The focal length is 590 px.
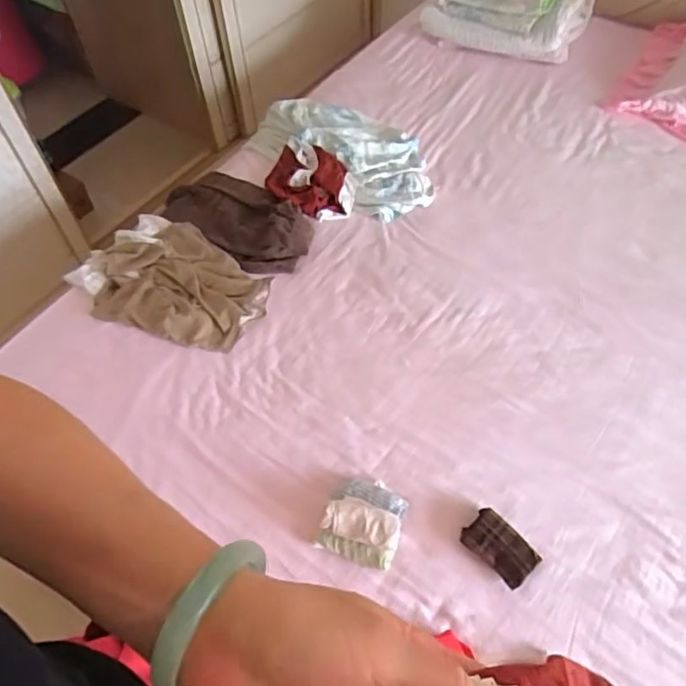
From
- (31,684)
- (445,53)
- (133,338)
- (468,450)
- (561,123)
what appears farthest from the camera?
(445,53)

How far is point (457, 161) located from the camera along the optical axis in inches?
54.32

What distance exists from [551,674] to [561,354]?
88.7 centimetres

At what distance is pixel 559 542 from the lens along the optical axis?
0.866m

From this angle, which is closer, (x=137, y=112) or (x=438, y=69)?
(x=438, y=69)

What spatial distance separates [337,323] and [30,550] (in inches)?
34.02

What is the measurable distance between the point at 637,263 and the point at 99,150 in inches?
78.27

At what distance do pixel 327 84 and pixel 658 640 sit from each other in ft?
4.795

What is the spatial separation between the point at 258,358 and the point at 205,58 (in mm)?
1181

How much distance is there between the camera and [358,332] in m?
1.109

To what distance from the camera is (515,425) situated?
975 millimetres

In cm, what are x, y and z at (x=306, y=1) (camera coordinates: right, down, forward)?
(-12.2, -113.7, 196.1)

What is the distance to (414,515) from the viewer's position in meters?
0.906

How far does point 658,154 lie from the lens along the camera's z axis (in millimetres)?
1372

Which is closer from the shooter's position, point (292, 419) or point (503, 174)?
point (292, 419)

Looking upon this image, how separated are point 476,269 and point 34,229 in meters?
1.072

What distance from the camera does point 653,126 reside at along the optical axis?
1430mm

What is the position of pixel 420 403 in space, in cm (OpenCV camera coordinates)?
(13.3, 10.3, 100.6)

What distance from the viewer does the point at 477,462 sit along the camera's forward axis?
0.931 meters

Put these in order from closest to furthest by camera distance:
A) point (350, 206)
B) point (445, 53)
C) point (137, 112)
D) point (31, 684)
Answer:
point (31, 684) → point (350, 206) → point (445, 53) → point (137, 112)

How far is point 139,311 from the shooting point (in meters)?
1.127

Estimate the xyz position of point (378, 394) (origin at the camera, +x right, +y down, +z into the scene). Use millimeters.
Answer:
(63, 90, 1022)
